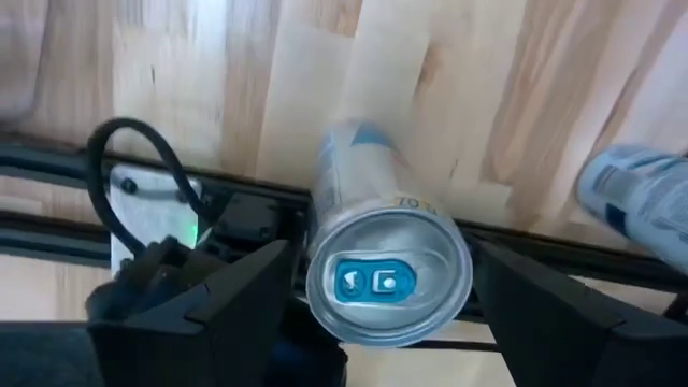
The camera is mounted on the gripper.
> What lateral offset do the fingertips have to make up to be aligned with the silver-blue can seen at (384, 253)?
0.2 centimetres right
